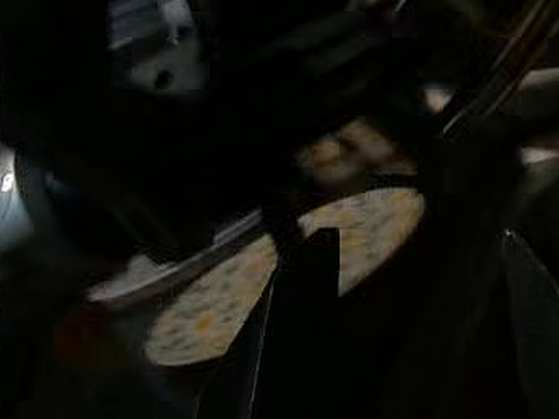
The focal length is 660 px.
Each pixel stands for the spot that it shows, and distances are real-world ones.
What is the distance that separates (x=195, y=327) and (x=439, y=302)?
154 millimetres

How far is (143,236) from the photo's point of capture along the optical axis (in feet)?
0.704

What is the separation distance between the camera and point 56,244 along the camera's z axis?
232 mm

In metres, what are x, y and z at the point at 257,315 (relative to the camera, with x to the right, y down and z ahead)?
(-0.002, 0.013, 0.084)

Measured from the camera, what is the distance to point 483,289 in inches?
13.12

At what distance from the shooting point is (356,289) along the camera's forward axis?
299 millimetres

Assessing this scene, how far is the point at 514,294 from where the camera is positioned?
0.102 m

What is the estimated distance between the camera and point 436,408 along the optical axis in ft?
0.876

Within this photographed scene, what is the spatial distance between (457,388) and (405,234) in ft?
0.311

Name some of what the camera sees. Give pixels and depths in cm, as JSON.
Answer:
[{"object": "floral plate", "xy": [225, 309], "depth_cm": 41.0}]

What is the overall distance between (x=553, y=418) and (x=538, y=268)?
0.83 inches

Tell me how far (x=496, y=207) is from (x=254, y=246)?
0.183 meters

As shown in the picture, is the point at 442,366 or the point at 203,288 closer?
the point at 442,366

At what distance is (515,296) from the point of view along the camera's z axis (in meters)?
0.101

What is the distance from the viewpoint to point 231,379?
76mm

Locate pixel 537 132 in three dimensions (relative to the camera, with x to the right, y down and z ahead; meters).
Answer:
(0.184, -0.055, 0.447)
